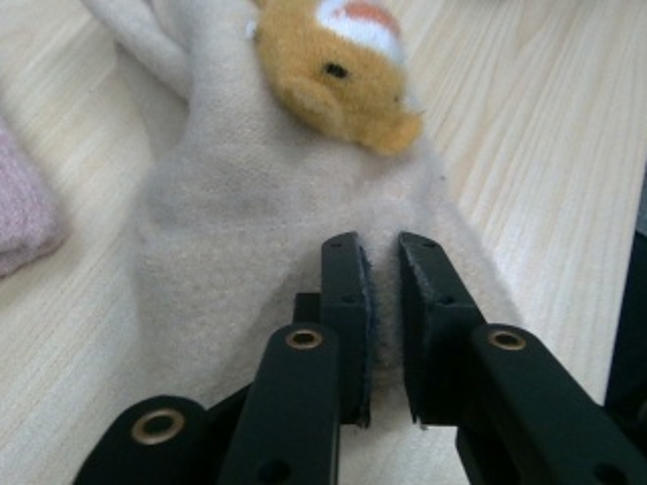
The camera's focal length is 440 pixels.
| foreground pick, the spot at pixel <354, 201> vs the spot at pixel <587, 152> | spot at pixel <354, 201> |
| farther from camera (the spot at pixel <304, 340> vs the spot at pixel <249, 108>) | spot at pixel <249, 108> |
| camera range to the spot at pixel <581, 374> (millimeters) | 138 |
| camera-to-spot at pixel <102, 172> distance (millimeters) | 144 |
